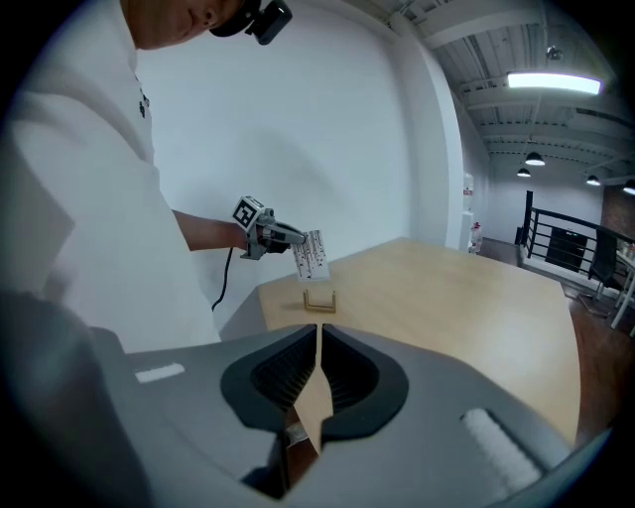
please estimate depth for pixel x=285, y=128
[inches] It's 20.2 inches away.
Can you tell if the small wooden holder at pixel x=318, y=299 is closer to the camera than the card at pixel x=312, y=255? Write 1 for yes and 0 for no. 0
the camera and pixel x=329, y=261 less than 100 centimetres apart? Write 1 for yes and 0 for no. 1
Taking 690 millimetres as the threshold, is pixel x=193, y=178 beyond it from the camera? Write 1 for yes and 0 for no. 0
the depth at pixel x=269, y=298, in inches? Close to 20.7 inches.
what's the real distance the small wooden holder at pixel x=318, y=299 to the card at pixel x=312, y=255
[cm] approx 18.5 centimetres
